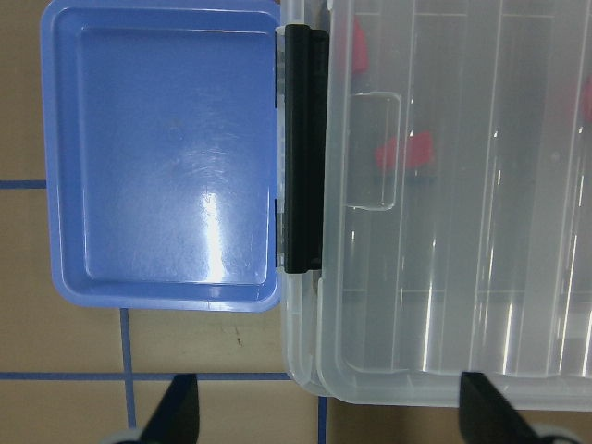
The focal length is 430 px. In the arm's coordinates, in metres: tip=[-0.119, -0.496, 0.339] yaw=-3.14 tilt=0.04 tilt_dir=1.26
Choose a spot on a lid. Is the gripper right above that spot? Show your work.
Lid: pixel (159, 90)
Spot straight below the gripper: (317, 267)
Gap right in the picture ≈ -0.170 m
Gap up in the picture ≈ 0.159 m
Picture right, in the arm's axes = (cos(yaw), sin(yaw)) = (cos(-3.14), sin(-3.14)) = (-1.000, -0.002)
Picture up, in the arm's axes = (-sin(yaw), cos(yaw)) = (0.002, -1.000)
Move = gap right × picture right + gap up × picture up = -0.170 × (-1.000, -0.002) + 0.159 × (0.002, -1.000) = (0.170, -0.159) m
New position = tip + move = (-0.119, -0.496) + (0.170, -0.159) = (0.051, -0.655) m
Distance to move = √(0.170² + (-0.159)²) = 0.233 m
Lined up (within 0.02 m)? 0.233 ≥ 0.02, so no
